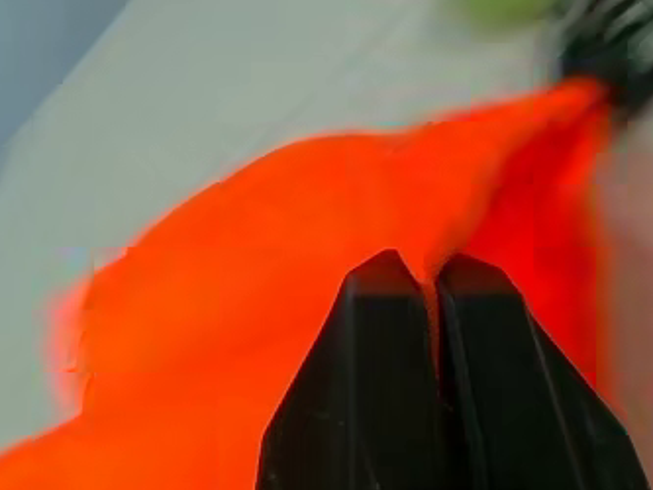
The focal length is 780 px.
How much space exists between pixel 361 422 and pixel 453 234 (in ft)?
0.176

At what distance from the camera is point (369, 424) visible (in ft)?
0.210

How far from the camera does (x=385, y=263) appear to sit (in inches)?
3.48

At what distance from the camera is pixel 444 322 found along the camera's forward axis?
0.250 feet

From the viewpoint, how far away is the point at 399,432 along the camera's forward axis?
2.52 inches

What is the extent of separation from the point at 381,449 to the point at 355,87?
220mm

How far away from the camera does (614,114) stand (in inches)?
6.33

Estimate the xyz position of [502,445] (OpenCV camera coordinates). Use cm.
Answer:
(1.4, 1.6, 6.3)

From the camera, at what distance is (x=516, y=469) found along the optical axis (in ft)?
0.202

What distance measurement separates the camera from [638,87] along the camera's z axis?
0.513 ft

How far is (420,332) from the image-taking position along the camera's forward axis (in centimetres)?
7.3

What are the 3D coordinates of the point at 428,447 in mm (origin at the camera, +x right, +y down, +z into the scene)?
(8, 17, 63)

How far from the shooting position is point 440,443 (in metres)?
0.064

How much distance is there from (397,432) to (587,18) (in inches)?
5.68

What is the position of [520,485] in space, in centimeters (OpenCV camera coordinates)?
(1.5, 1.9, 6.1)
